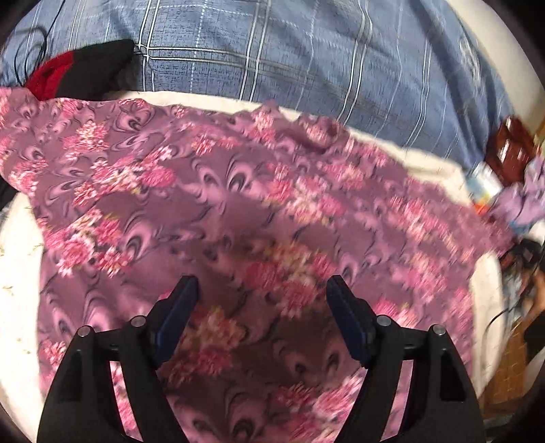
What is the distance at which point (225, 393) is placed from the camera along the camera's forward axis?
0.084 metres

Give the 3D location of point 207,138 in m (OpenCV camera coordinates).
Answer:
(-0.050, -0.076, 0.171)

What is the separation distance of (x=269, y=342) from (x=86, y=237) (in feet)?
0.434

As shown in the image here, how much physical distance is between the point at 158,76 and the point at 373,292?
1.116 feet

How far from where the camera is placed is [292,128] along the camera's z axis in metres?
0.213

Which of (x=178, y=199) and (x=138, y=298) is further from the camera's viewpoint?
(x=178, y=199)

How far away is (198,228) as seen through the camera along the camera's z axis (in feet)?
0.434

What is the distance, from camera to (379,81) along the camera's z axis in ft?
0.749

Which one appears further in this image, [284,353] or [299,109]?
[299,109]

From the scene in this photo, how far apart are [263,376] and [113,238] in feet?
0.402

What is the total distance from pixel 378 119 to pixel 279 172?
236mm

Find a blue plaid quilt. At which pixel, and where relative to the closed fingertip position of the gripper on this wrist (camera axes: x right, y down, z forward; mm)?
(290, 51), offset (35, -260, 73)

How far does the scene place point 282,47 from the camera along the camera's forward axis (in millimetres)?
200

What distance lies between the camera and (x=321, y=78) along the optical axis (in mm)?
230

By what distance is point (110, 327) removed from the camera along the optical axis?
0.082m

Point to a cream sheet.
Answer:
(20,245)

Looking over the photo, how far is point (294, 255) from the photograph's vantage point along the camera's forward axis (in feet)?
0.462

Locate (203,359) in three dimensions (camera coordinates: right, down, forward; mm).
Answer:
(-32, 73, 91)

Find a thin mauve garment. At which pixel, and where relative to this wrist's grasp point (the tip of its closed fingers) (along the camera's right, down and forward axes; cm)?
(238, 204), offset (-1.8, -4.9, 1.9)

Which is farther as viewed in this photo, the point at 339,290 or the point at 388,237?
the point at 388,237
